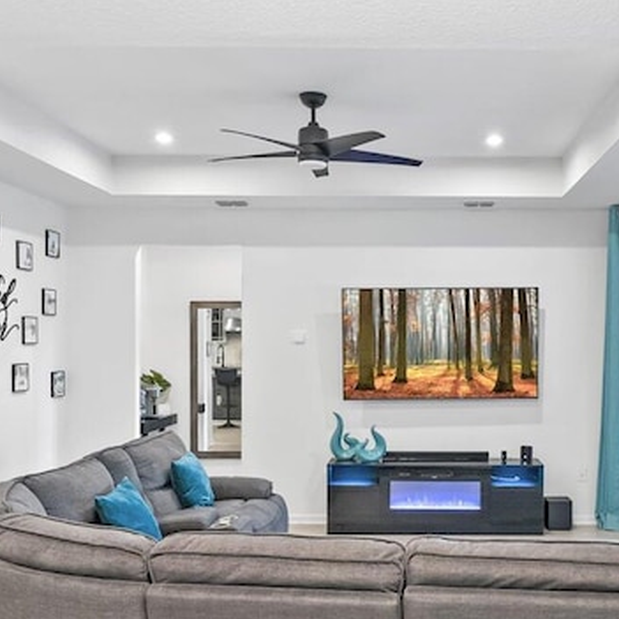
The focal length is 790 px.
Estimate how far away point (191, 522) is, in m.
4.516
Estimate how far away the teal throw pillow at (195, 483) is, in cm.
501.2
